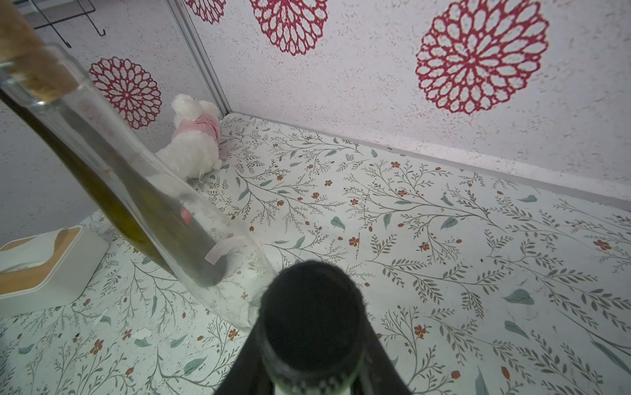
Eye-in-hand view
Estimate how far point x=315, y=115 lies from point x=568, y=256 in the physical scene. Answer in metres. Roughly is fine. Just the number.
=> 0.55
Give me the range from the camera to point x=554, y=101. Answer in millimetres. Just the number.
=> 336
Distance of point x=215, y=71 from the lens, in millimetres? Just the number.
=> 756
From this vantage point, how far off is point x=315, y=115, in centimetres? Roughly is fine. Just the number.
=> 63
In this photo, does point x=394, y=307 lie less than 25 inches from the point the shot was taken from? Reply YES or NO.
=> YES
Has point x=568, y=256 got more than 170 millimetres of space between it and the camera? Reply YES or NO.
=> YES
